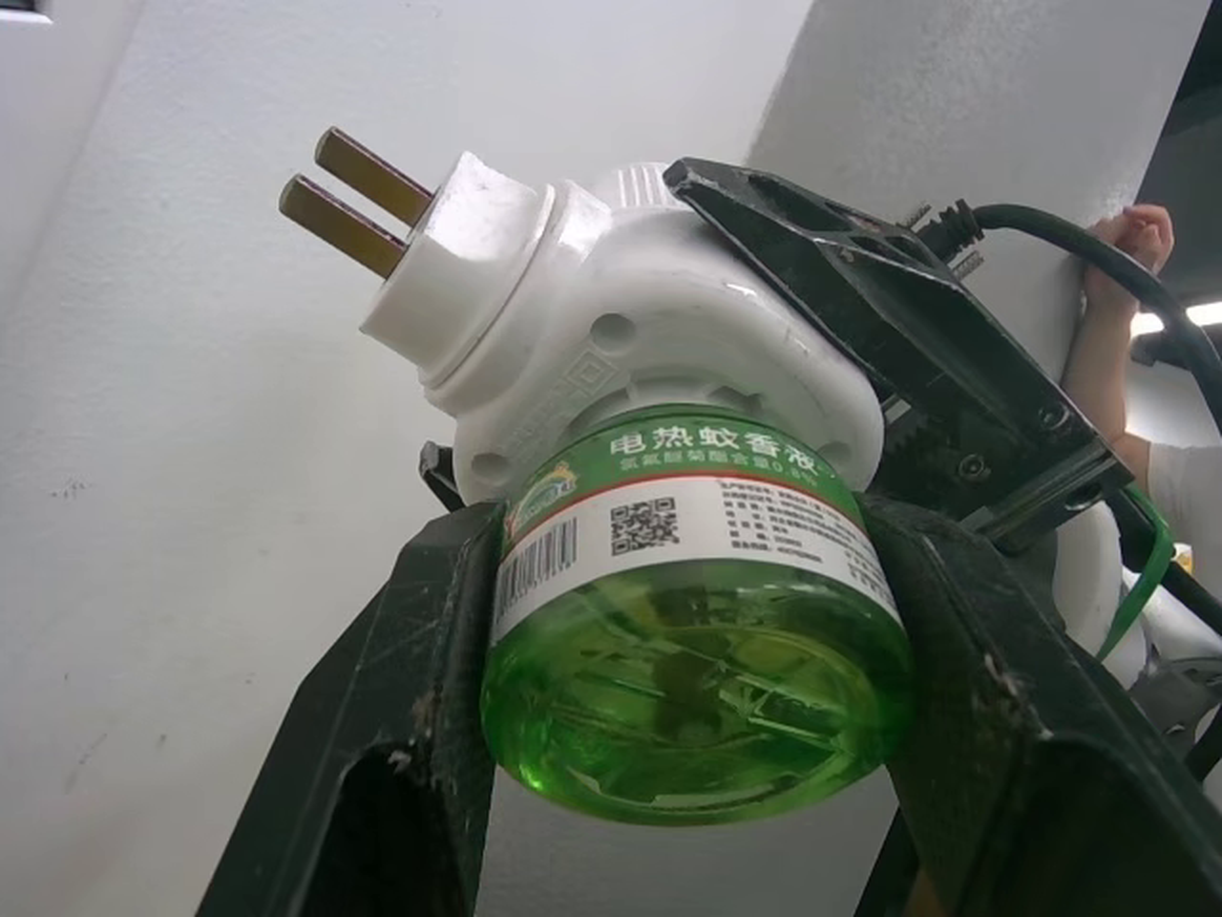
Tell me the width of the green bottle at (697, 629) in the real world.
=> Approximately 39 millimeters.
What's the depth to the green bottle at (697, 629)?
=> It's roughly 64 millimeters from the lens.
